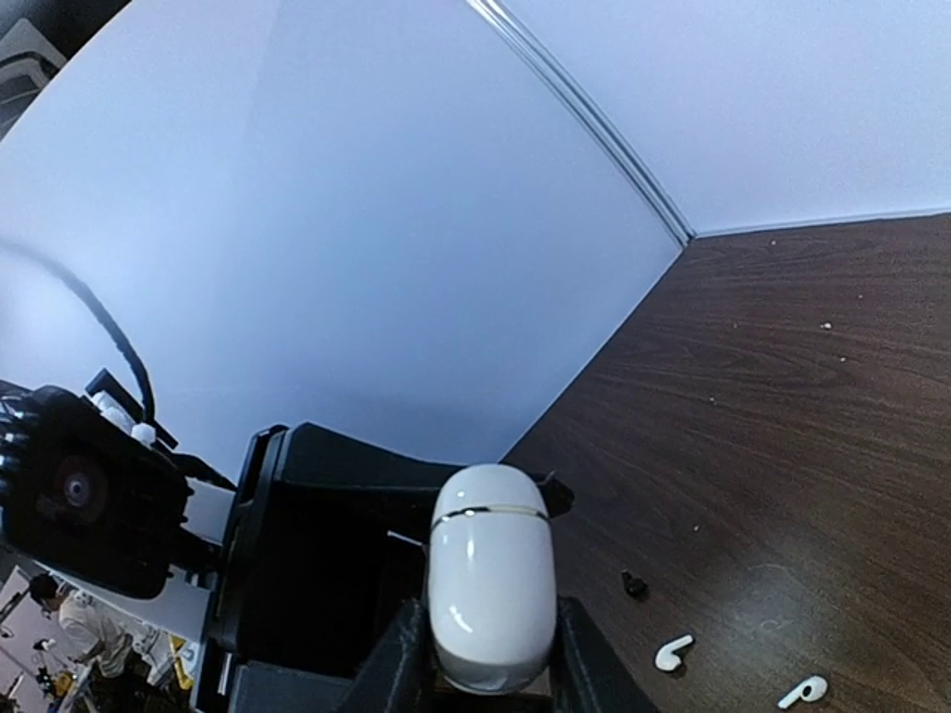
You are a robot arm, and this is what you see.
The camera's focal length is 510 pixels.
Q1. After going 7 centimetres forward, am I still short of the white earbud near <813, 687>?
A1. no

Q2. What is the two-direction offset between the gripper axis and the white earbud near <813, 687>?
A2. right 18.9 centimetres, then down 17.1 centimetres

